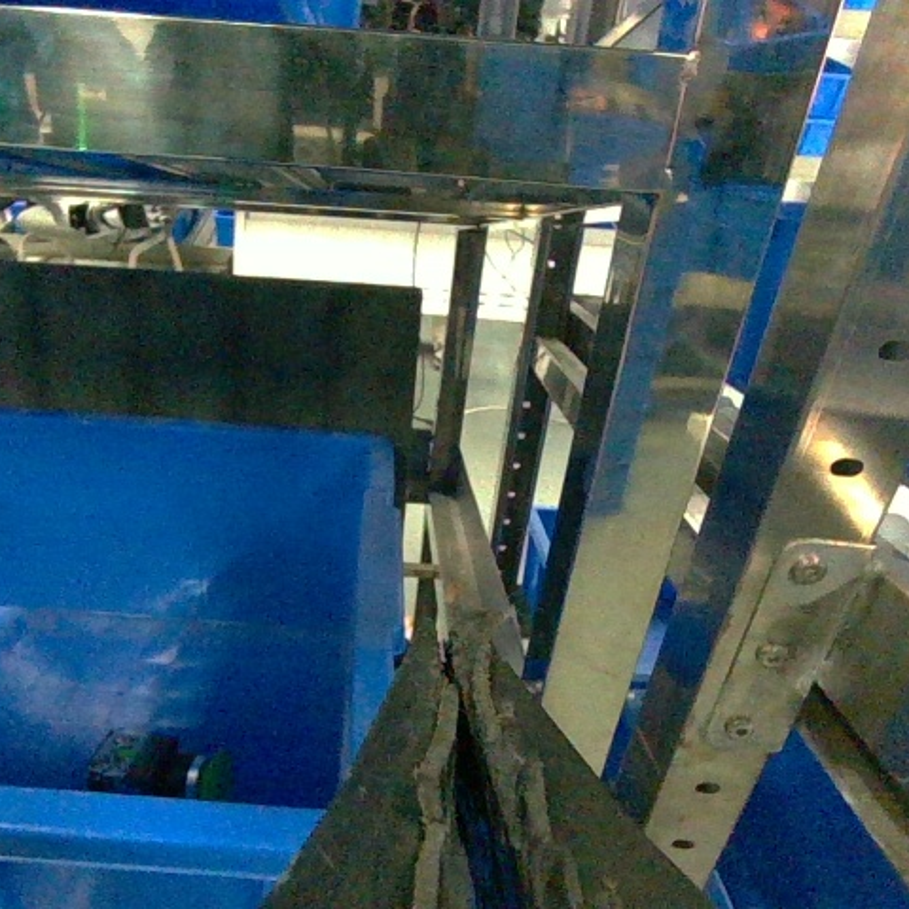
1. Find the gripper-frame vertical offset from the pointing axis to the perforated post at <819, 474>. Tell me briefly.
You'd move 8.6 cm down.
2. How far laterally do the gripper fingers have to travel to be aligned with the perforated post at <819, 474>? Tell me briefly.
16.8 cm right, approximately.
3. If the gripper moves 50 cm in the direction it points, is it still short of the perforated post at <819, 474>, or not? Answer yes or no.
no
